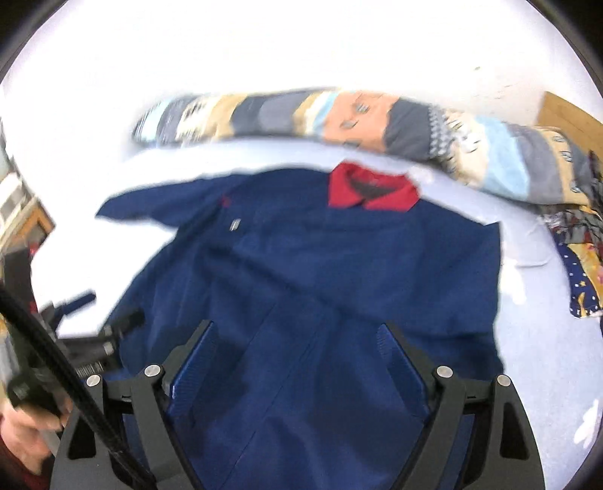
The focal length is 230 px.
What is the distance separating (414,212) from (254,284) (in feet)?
0.891

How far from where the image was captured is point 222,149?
0.615m

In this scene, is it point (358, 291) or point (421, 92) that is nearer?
point (358, 291)

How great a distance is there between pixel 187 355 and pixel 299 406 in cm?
13.8

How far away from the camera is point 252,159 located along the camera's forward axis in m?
0.533

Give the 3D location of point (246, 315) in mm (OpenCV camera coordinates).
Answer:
(-55, 60, 239)

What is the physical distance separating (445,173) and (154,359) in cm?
68.1

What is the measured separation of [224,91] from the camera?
1049mm

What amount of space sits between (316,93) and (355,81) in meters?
0.460

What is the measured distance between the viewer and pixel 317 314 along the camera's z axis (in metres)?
0.238

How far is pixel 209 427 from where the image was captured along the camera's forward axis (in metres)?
0.157

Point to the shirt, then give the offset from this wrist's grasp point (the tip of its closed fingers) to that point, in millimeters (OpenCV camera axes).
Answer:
(320, 271), offset (26, -22, 146)

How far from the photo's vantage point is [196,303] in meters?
0.250

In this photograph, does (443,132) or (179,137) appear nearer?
(443,132)

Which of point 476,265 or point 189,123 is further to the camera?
point 189,123

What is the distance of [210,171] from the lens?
50.7 centimetres

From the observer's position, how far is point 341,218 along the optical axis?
339 millimetres

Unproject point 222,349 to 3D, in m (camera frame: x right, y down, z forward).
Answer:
(-0.075, 0.091, 0.211)
